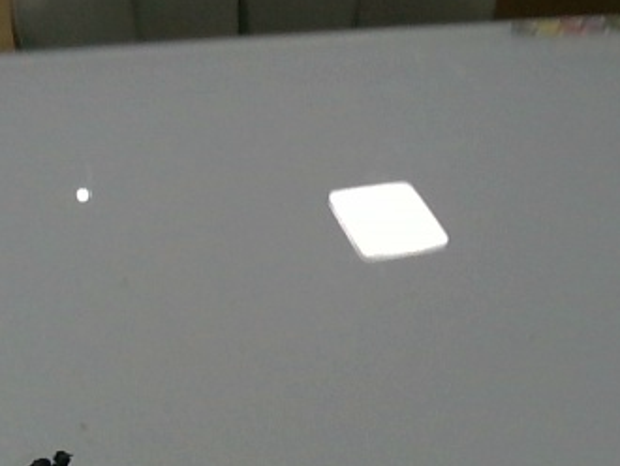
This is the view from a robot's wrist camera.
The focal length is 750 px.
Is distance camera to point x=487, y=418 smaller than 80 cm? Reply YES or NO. YES.
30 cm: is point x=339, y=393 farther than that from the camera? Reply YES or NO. YES.
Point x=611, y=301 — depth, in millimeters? Roughly 449 mm from the viewpoint.
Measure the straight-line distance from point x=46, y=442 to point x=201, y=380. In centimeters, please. That's roughly 7.7 cm.
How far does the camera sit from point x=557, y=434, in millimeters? The depth is 361 mm.
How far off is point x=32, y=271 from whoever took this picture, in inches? Maybe 15.9 in.
